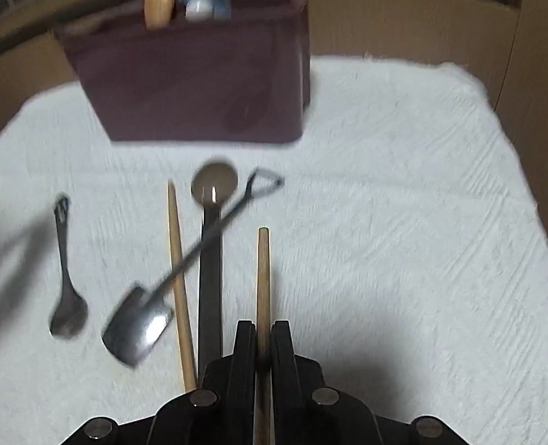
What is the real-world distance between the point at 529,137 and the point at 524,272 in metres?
0.328

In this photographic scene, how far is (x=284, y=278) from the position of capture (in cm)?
18.0

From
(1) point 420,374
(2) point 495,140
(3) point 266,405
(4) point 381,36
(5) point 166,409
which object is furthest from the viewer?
(4) point 381,36

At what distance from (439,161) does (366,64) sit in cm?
16.4

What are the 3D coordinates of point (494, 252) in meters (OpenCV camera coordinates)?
(0.135, 0.016, 0.174)

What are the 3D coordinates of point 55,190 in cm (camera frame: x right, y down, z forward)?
(-19.0, -3.1, 25.1)

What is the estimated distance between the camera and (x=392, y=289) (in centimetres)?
16.9

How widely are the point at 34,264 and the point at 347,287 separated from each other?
0.713 ft

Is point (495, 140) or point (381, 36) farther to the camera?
point (381, 36)

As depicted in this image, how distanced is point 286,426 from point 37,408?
0.542ft

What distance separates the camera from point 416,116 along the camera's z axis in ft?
0.862

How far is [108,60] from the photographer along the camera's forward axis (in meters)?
0.208

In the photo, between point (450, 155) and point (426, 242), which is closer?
point (426, 242)

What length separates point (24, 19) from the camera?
303mm

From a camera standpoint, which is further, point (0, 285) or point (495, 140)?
point (495, 140)

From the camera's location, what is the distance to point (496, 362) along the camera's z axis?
0.135 meters

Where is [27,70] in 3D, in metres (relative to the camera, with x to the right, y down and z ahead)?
(-0.369, -0.241, 0.373)

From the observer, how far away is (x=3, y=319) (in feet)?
0.569

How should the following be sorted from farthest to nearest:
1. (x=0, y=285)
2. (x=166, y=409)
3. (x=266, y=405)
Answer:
(x=0, y=285) > (x=266, y=405) > (x=166, y=409)

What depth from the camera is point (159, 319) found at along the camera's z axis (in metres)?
0.169

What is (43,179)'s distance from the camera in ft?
0.868

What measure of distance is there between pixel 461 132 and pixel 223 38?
0.656 feet

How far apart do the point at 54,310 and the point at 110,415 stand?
0.270 feet
